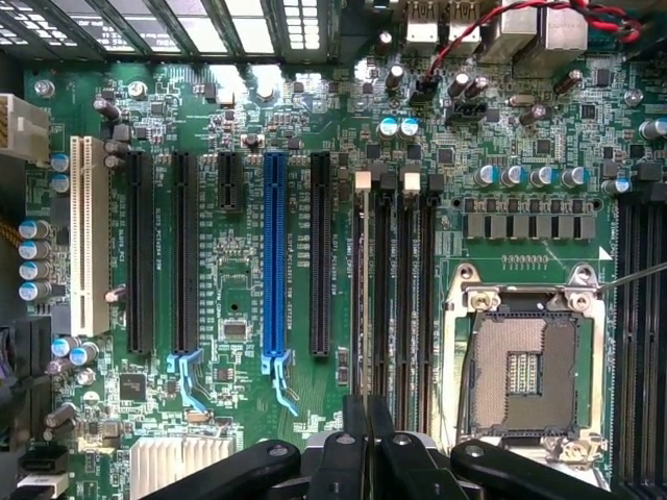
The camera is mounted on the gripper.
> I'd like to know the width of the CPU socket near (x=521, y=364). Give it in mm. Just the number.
54
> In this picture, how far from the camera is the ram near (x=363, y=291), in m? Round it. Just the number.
0.19
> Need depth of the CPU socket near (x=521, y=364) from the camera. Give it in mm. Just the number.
191
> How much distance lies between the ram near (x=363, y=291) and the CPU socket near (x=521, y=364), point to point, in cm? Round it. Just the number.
8
